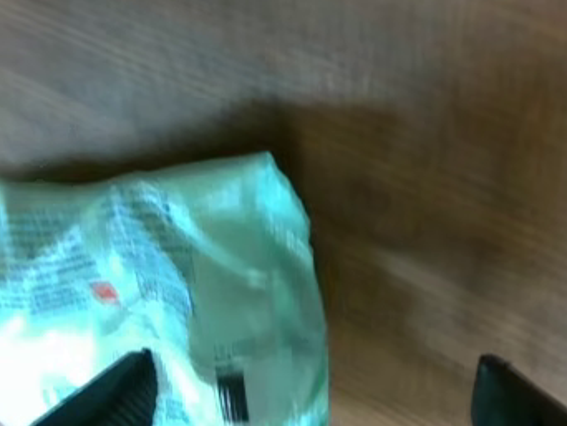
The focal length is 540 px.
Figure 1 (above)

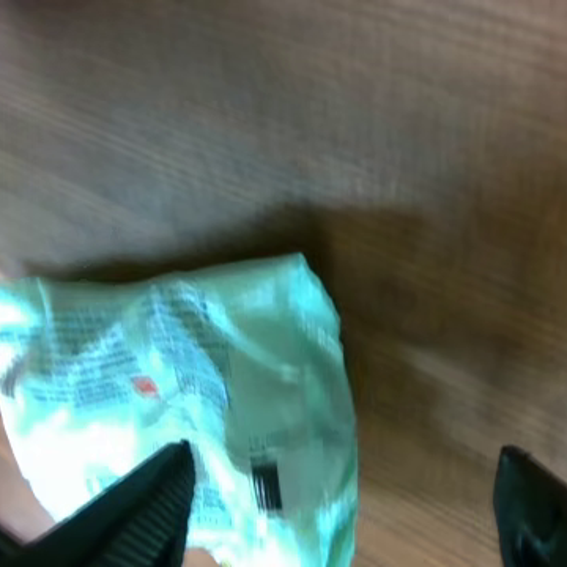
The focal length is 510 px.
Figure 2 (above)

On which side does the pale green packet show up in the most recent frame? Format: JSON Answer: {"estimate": "left"}
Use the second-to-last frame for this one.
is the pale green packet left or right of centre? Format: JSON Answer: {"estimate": "left"}
